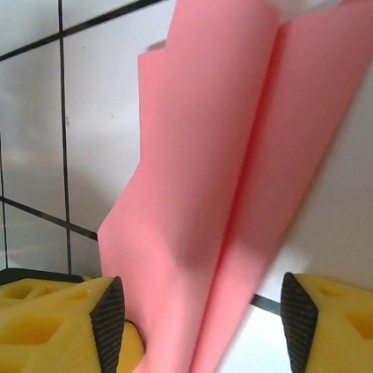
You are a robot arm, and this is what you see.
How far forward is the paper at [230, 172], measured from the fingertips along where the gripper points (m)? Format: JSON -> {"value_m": 0.024}
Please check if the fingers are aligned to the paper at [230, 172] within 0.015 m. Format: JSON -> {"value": false}
